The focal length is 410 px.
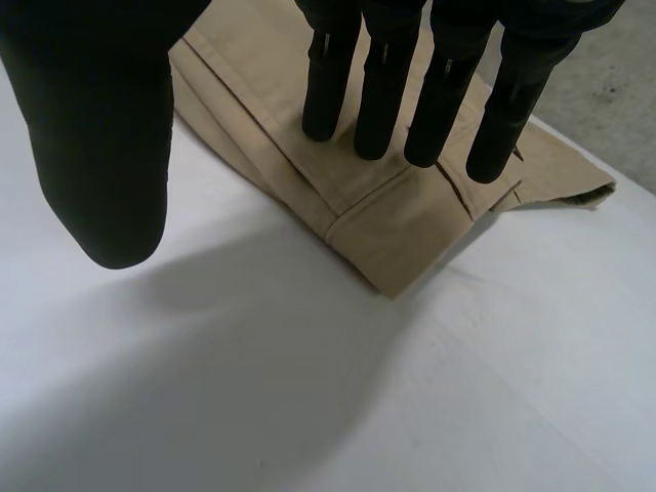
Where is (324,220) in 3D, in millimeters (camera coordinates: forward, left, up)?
(176, 0, 9)

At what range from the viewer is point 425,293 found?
0.188m

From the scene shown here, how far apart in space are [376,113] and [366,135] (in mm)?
11

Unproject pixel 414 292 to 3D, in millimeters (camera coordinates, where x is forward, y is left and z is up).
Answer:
(185, -41, -23)

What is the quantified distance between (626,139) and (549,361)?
0.523m

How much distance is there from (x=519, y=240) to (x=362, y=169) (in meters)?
0.140

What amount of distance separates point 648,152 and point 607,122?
66 mm

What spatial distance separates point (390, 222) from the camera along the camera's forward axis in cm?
17.9

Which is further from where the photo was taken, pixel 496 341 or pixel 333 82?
pixel 496 341

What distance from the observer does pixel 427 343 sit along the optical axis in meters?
0.169

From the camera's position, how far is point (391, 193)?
18.0cm

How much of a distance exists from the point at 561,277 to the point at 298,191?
0.585 feet

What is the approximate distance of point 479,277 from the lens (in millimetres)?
215

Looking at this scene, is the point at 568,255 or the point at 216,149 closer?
the point at 216,149

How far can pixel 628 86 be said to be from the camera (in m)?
0.537

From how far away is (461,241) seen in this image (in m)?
0.230

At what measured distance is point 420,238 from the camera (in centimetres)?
18.3

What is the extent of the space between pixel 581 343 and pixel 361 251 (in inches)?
5.19

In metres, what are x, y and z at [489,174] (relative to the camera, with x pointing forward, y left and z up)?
(0.144, -0.059, 0.024)

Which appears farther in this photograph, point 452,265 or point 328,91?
point 452,265

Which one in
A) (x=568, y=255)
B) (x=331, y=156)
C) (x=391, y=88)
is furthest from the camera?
(x=568, y=255)

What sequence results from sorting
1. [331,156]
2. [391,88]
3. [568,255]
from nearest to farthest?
[391,88] < [331,156] < [568,255]

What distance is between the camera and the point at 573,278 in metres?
0.254
